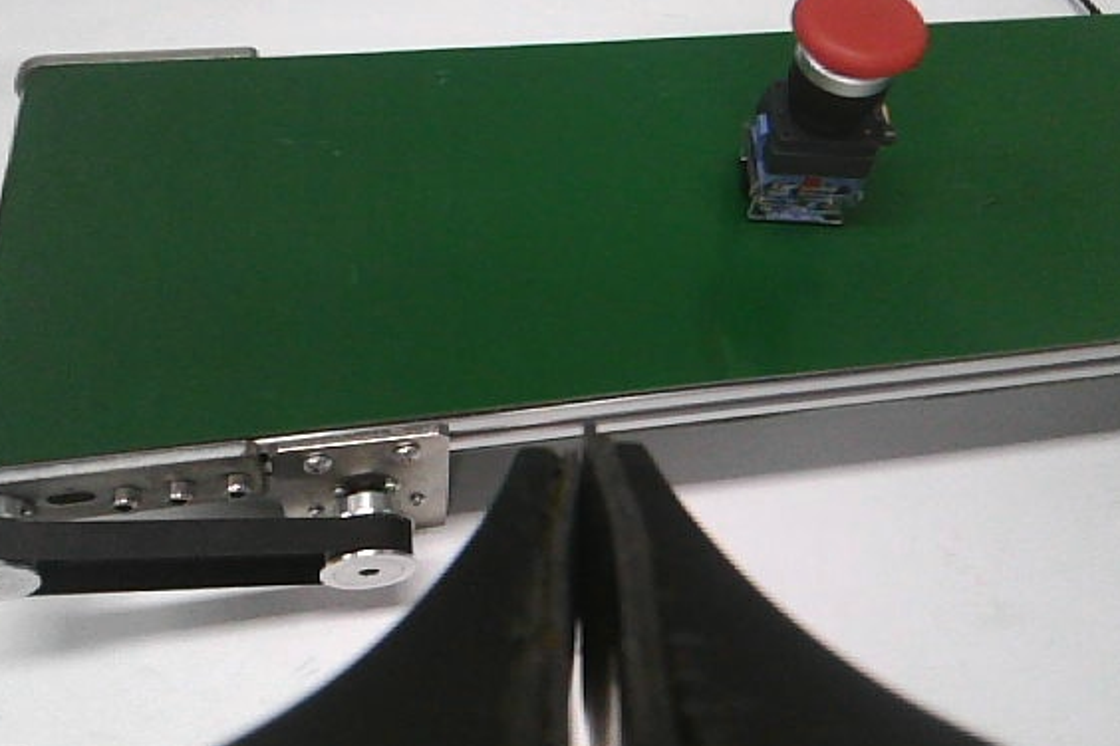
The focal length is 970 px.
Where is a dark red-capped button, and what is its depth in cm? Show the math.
Pixel: (858, 24)
Opposite edges: (795, 28), (926, 28)
Size in pixels = 926 - 795 = 131 px
Actual size: about 3.6 cm
Distance from the camera = focal length * actual size / size in pixels = 970 * 3.6 / 131 = 26.7 cm
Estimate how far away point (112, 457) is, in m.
0.260
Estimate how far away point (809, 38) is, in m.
0.271
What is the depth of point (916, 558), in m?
0.338
